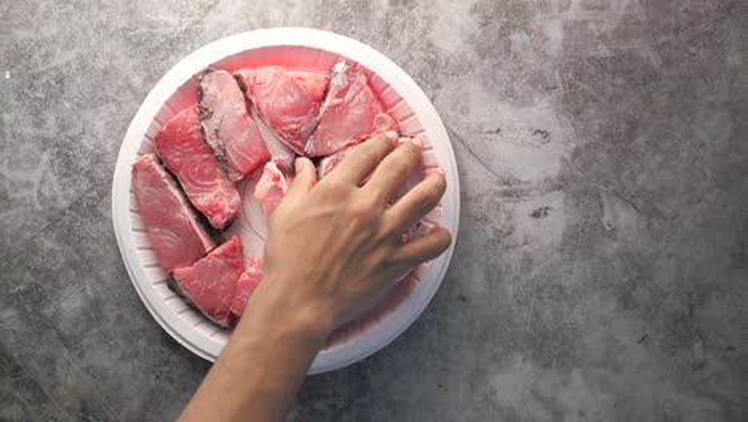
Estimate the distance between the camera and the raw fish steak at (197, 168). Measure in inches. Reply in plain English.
From the lens, the raw fish steak at (197, 168) is about 31 in away.

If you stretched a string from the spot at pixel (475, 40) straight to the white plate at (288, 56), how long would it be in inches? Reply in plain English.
The actual distance between the spot at pixel (475, 40) and the white plate at (288, 56) is close to 6 in.

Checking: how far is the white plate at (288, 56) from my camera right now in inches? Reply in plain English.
By my estimate, the white plate at (288, 56) is 31 in from the camera.

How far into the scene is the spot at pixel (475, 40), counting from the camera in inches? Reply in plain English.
From the lens, the spot at pixel (475, 40) is about 33 in away.

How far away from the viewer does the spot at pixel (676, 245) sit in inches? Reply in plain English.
The depth at the spot at pixel (676, 245) is 33 in.

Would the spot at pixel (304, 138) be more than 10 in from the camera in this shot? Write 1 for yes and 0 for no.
1

